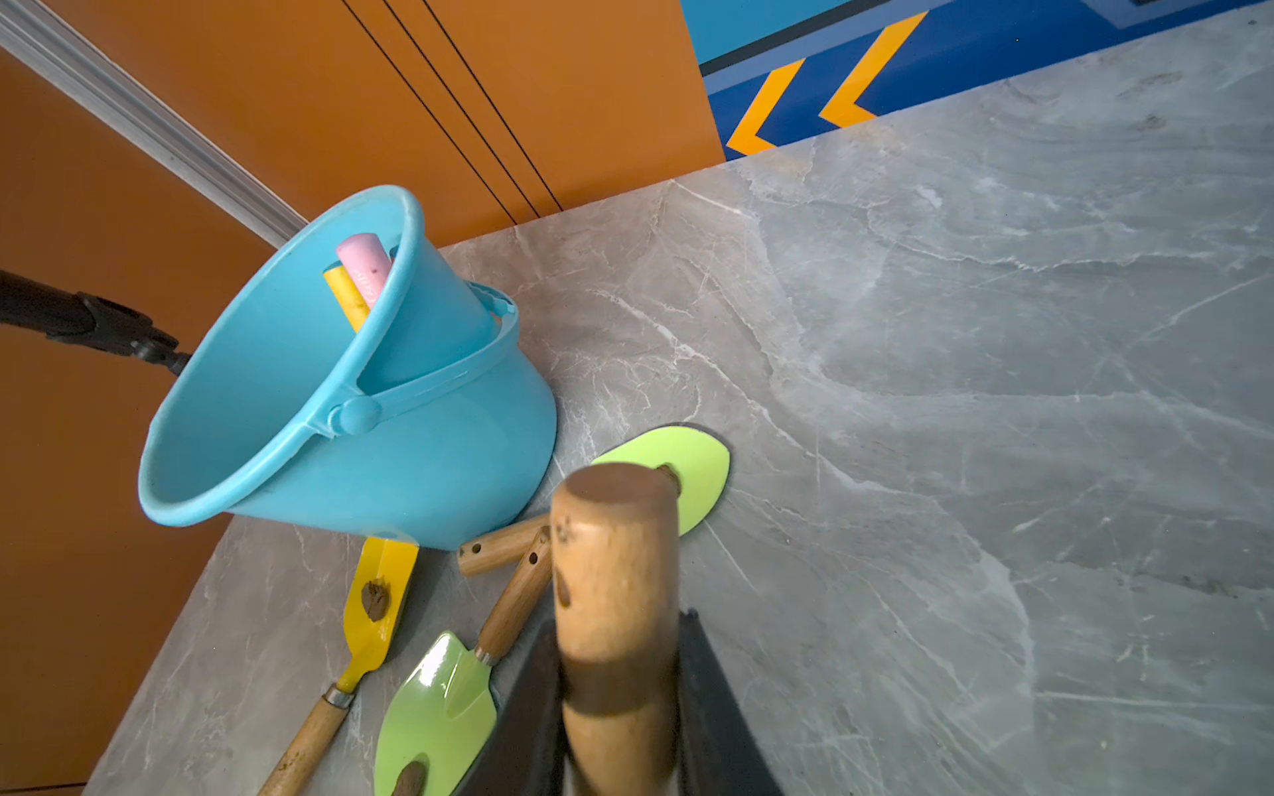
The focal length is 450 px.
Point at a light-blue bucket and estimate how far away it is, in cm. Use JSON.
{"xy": [324, 416], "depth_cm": 19.2}
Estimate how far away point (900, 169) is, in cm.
33.0
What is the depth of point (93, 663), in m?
0.479
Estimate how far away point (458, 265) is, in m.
0.572
